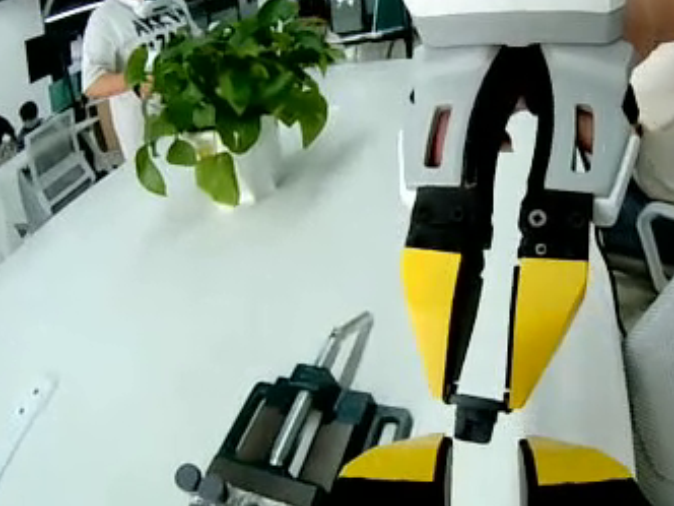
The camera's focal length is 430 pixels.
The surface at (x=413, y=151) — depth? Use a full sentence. The surface at (x=413, y=151) appears at a camera distance of 15.5 centimetres.
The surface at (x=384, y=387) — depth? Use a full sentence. The surface at (x=384, y=387) appears at a camera distance of 33.2 centimetres.
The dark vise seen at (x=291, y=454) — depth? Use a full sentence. The dark vise seen at (x=291, y=454) appears at a camera distance of 26.4 centimetres.
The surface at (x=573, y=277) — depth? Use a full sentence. The surface at (x=573, y=277) appears at a camera distance of 11.1 centimetres.
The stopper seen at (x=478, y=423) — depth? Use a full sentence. The stopper seen at (x=478, y=423) appears at a camera distance of 12.2 centimetres.
